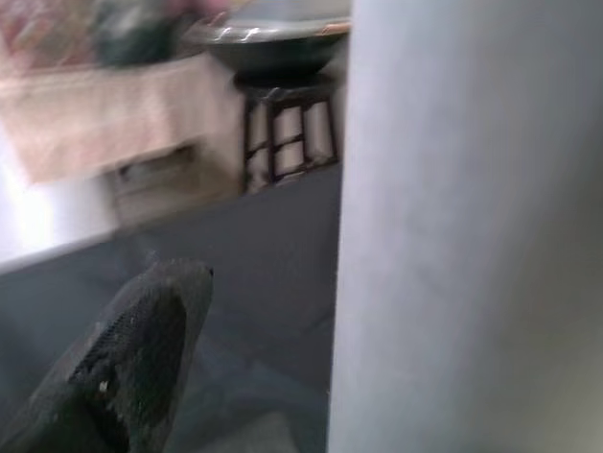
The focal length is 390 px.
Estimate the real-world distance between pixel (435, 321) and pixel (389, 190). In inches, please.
Looks like 1.0in.
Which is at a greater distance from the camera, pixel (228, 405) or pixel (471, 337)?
Pixel (228, 405) is further away.
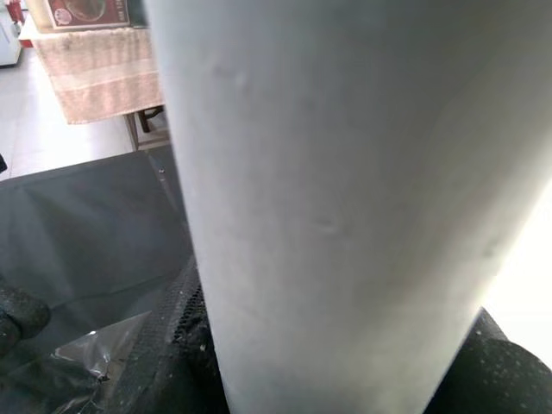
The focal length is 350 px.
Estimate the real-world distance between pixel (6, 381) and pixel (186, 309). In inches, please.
Looks like 6.8in.
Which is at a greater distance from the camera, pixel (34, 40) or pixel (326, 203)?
Pixel (34, 40) is further away.
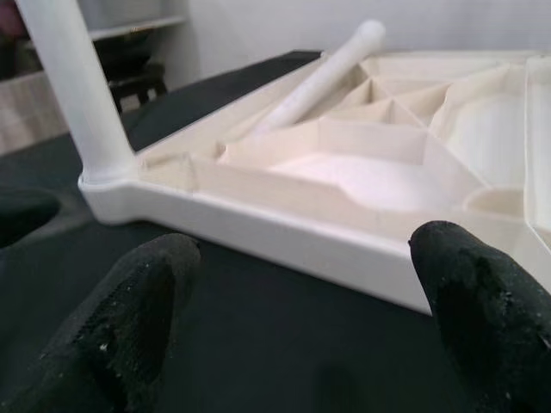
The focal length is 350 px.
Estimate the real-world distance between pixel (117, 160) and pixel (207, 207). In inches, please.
Looks like 2.9in.
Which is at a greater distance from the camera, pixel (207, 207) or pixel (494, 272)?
Pixel (207, 207) is further away.
